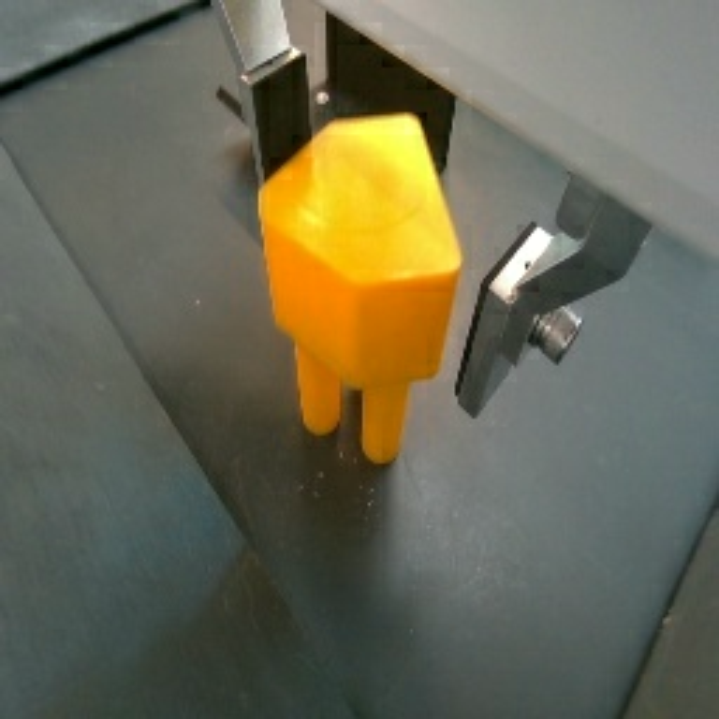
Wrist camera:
Q: Straight-line distance, the point at [223, 189] to the point at [414, 88]? [cm] Leave out the unit.
A: 14.0
Q: Depth reading at the point at [68, 652]? [cm] Leave out the unit.
A: 11.6
Q: What is the depth value of the point at [335, 268]? [cm] Leave out the unit.
A: 12.6
Q: Please tell me whether the point at [223, 189] or the point at [591, 478] is farther from the camera.
A: point at [223, 189]
Q: What's the distance from my viewpoint to the point at [439, 596]? [cm] Leave out the unit.
A: 18.1
Q: Distance from camera to the point at [414, 88]: does it exceed 50 cm? True or false?
A: False.
Q: What is the distance between the camera and the point at [217, 108]? [cm] Leave out the unit.
A: 34.7
Q: Measure the straight-line distance from the point at [335, 268] to the point at [68, 652]. [cm] Leave out the unit.
A: 10.6
